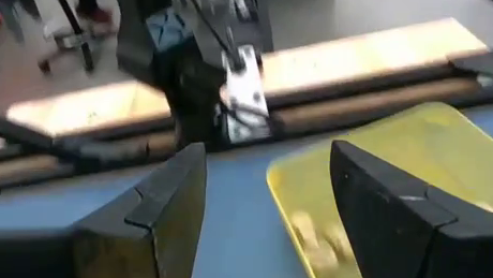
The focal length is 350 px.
Is the yellow-green tray located at (x=429, y=170) inside 0.51 meters of the manipulator's finger tips?
yes
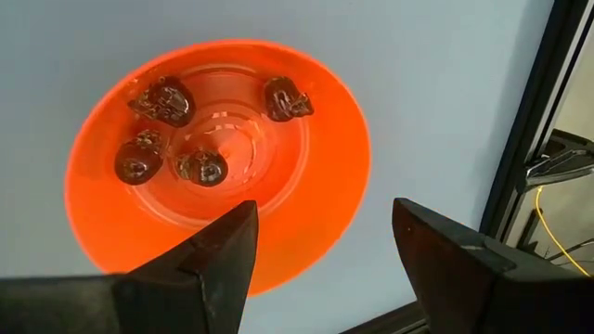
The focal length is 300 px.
Is the red bowl located at (x=243, y=165) inside 0.03 meters of the manipulator's finger tips?
no
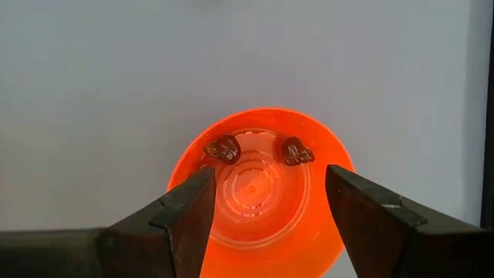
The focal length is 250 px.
Is the red bowl located at (x=258, y=185) inside 0.04 meters of the manipulator's finger tips?
no
